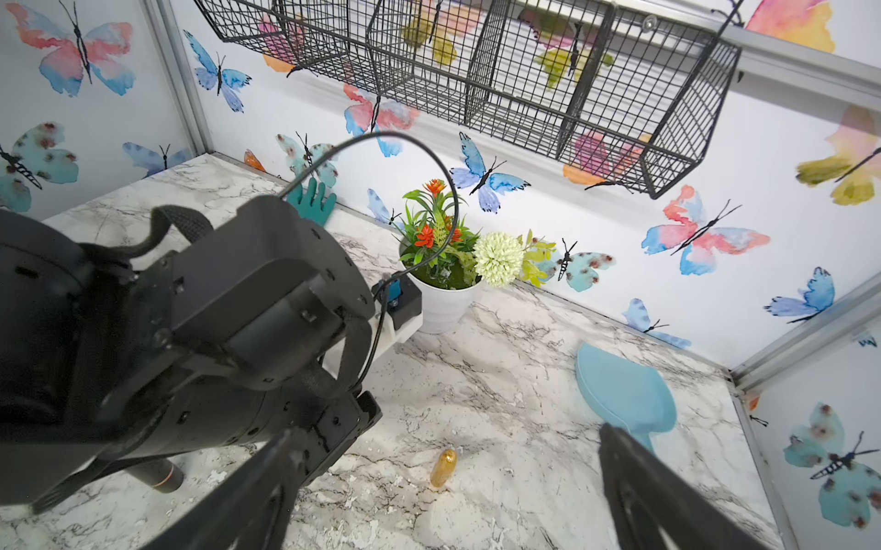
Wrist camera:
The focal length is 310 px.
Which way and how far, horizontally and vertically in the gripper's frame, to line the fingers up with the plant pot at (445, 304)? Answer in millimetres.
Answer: right 1 millimetre, down 124 millimetres
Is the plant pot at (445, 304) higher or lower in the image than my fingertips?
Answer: higher
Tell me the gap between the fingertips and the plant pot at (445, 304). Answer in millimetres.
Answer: 304 millimetres
